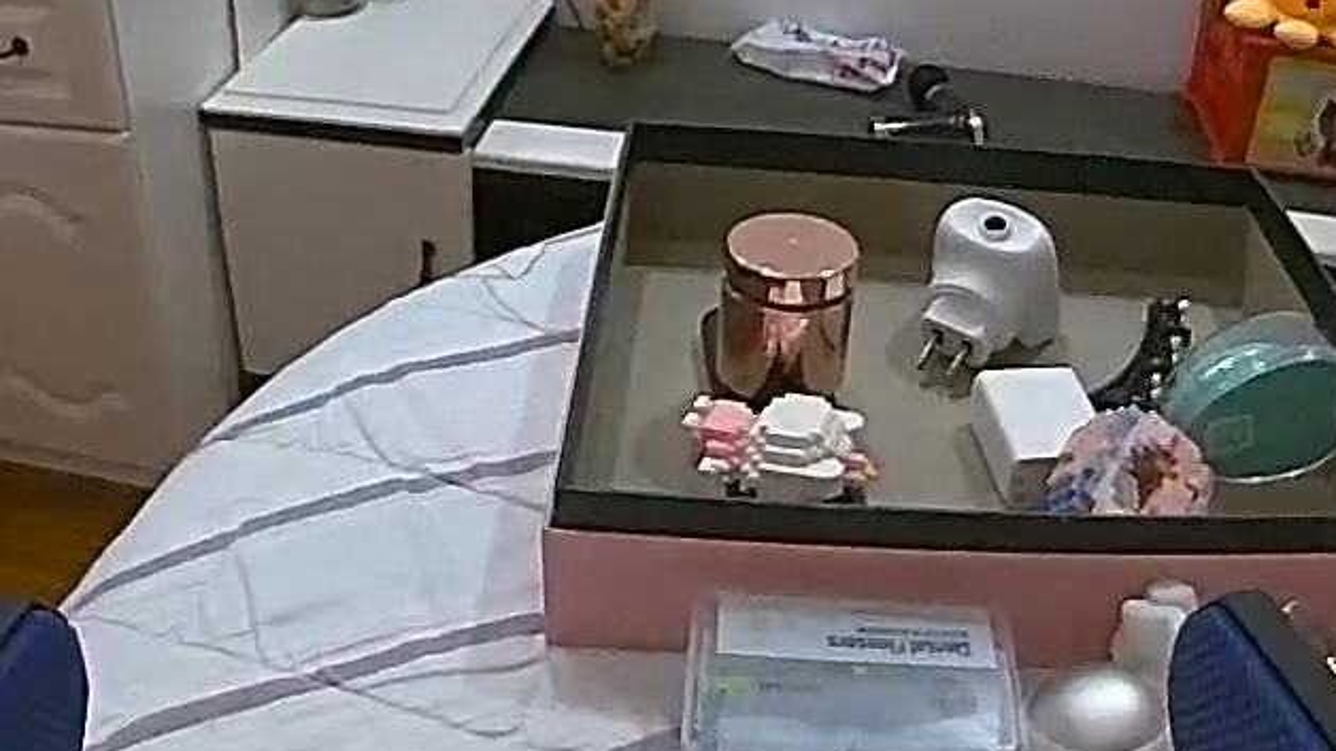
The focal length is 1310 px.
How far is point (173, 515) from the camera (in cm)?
41.5
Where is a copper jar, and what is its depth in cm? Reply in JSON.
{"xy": [794, 269], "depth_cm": 43.0}
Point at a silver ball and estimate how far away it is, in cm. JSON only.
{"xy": [1100, 709], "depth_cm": 31.0}
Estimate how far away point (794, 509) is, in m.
0.348
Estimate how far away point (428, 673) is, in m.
0.360
